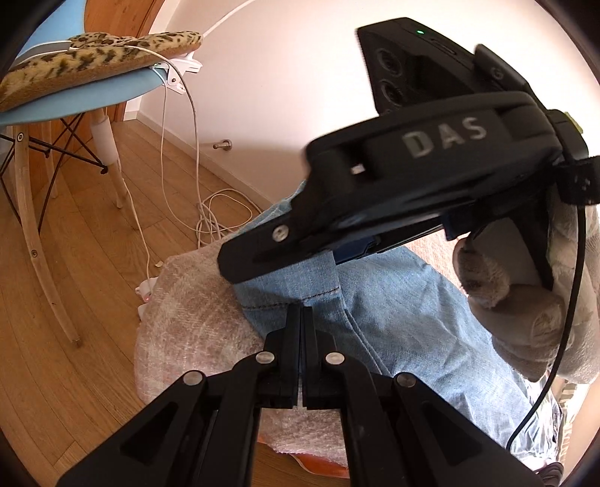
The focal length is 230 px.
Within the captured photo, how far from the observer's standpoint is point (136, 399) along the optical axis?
0.285 m

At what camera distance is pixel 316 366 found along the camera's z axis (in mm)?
73

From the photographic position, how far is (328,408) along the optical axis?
2.51 inches

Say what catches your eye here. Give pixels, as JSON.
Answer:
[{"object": "leopard cushion", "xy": [94, 60]}, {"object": "blue chair", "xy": [75, 97]}, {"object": "beige blanket", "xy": [195, 300]}]

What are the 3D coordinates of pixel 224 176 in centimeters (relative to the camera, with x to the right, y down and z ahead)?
(-30.4, -31.0, 87.0)

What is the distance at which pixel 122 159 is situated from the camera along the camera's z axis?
0.674 m

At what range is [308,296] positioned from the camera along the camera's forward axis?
4.74 inches

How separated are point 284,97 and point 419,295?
720 mm

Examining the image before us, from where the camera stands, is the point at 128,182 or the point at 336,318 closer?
the point at 336,318

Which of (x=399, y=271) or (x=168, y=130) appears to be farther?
(x=168, y=130)

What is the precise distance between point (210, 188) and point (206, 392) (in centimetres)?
85.7

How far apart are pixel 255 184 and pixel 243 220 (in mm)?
157

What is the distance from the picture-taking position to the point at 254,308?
12.2cm

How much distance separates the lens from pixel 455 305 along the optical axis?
8.24 inches

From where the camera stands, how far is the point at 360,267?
18.2 centimetres

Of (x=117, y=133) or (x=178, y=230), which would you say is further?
(x=117, y=133)

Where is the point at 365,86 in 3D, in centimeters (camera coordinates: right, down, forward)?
(19.4, -48.4, 52.4)

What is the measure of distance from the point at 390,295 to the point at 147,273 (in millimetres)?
535
